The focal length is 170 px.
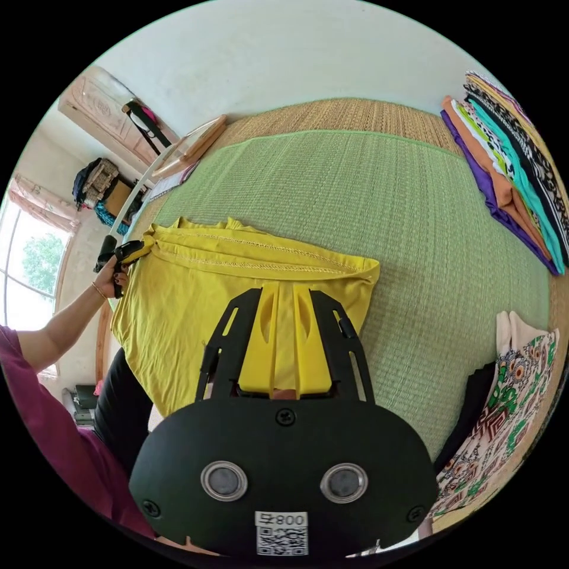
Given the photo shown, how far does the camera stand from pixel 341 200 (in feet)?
0.911

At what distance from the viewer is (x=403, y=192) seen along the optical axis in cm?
23.6

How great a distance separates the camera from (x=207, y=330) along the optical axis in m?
0.290

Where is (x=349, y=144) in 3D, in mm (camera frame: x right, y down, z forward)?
(166, -362, 305)

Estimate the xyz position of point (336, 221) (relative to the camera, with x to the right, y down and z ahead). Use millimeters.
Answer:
(95, -118, 271)

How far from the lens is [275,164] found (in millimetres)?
368

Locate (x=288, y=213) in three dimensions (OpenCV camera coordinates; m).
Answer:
(0.011, -0.150, 0.312)

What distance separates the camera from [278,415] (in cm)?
4.6

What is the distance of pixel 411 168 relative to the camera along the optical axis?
0.237m

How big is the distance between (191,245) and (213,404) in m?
0.428

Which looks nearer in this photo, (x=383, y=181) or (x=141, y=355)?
(x=383, y=181)

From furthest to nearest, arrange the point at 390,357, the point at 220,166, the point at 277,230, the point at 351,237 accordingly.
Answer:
the point at 220,166 → the point at 277,230 → the point at 351,237 → the point at 390,357

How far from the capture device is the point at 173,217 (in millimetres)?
491

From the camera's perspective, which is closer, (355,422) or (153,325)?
(355,422)

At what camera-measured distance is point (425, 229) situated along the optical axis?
21.0 cm

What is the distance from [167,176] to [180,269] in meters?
0.667

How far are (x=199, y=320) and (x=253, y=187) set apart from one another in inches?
13.37

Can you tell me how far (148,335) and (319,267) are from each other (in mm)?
472

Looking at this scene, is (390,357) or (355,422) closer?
(355,422)

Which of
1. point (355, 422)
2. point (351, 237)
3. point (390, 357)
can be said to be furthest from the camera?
point (351, 237)

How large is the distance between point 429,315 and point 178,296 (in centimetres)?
49.3

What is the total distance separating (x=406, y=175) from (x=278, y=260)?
1.065 feet

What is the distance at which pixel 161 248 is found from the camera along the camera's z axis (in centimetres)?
42.5
